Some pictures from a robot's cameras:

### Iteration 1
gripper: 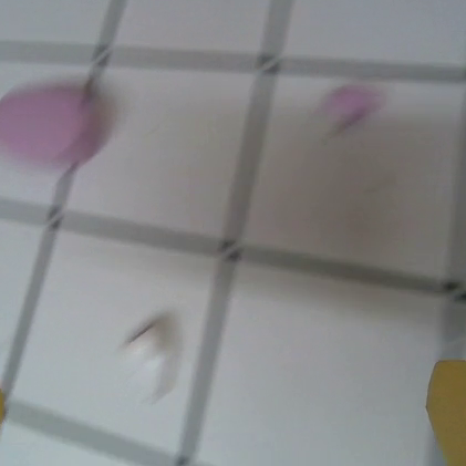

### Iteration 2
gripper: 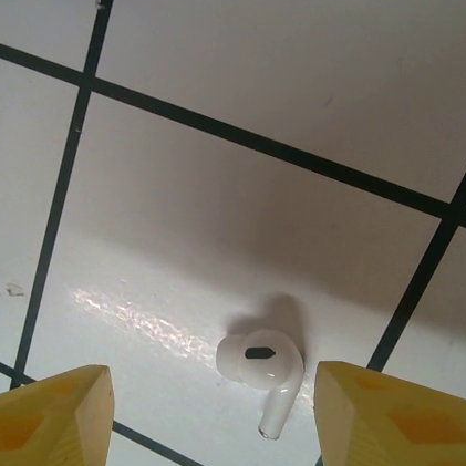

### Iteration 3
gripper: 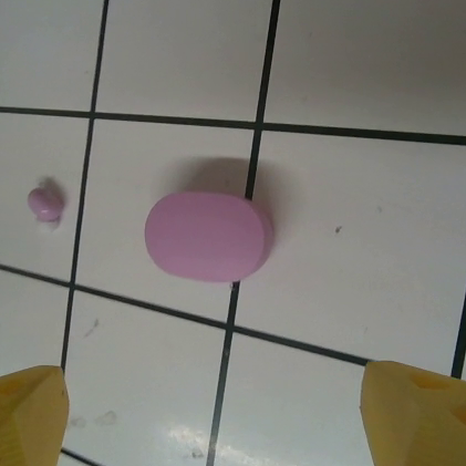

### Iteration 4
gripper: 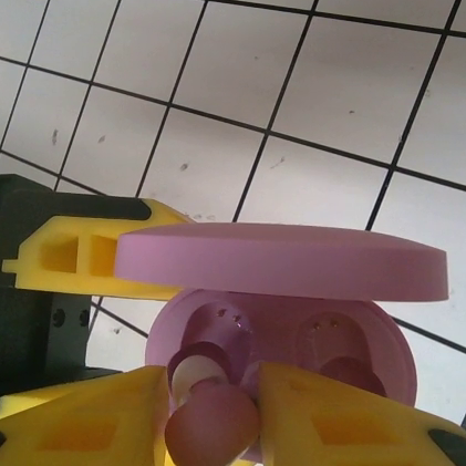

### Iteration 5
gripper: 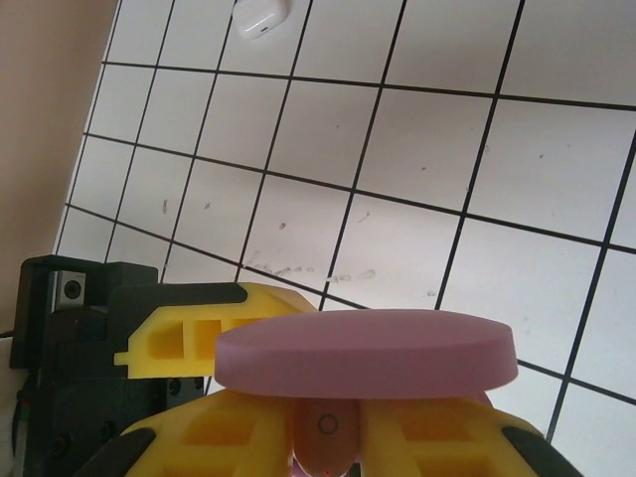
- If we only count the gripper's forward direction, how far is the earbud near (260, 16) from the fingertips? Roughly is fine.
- 0.40 metres.
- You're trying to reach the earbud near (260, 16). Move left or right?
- Left.
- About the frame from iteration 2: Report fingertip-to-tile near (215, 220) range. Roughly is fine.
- 0.04 metres.
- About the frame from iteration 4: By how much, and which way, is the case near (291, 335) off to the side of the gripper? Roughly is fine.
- Right by 0.02 metres.
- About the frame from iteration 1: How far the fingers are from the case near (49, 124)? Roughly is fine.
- 0.18 metres.
